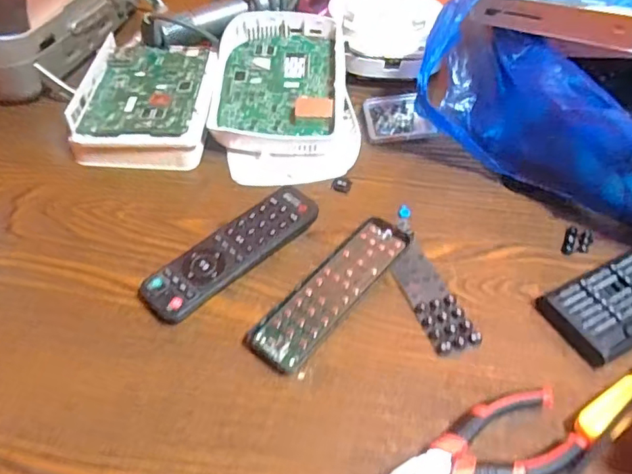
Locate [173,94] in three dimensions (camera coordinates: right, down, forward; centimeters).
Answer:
(-13.9, -13.9, 50.4)

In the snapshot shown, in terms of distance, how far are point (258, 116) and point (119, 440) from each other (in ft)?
1.041

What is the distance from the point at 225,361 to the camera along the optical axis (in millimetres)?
371

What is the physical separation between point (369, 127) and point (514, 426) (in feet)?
1.032

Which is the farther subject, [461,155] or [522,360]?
[461,155]

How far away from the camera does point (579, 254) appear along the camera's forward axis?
0.449 meters

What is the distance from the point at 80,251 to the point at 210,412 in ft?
0.598

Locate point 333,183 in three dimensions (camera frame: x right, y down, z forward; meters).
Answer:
(0.016, -0.050, 0.488)

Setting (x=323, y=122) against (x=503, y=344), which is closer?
(x=503, y=344)

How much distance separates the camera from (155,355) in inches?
14.59

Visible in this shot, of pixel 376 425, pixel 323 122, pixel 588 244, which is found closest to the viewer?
pixel 376 425

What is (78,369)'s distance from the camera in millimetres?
363

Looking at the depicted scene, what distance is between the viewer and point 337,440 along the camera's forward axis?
339mm

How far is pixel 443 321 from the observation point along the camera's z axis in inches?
15.65

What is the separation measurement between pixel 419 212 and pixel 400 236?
0.052 m

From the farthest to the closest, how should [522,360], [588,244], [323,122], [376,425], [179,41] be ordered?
[179,41], [323,122], [588,244], [522,360], [376,425]

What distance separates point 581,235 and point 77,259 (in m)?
0.431

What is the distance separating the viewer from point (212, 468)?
1.067 feet

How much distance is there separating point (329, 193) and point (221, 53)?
207mm

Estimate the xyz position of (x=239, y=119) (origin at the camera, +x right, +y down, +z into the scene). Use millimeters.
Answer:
(-76, -117, 513)

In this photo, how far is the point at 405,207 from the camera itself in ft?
1.545

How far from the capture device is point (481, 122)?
533 mm
